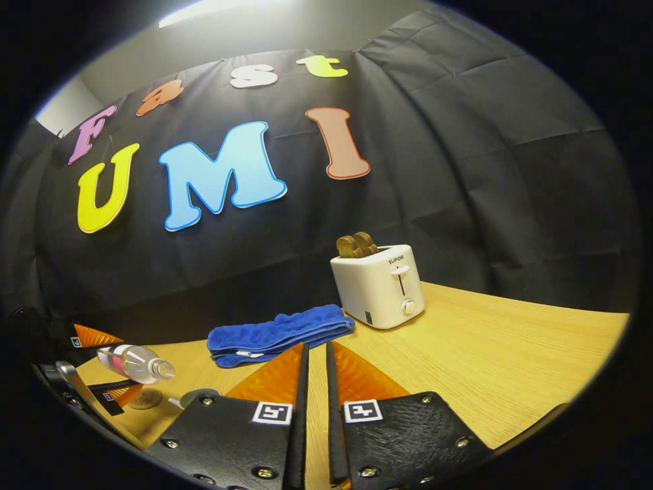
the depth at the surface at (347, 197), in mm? Close to 658 millimeters.
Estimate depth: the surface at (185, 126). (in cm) Depth: 54.3 centimeters.
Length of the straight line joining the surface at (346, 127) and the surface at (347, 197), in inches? Straight line: 12.1 inches.
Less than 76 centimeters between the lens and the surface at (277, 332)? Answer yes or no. Yes
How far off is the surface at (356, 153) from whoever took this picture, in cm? 67.6 centimeters, roughly.
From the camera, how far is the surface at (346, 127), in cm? Its depth is about 67.5 centimeters.
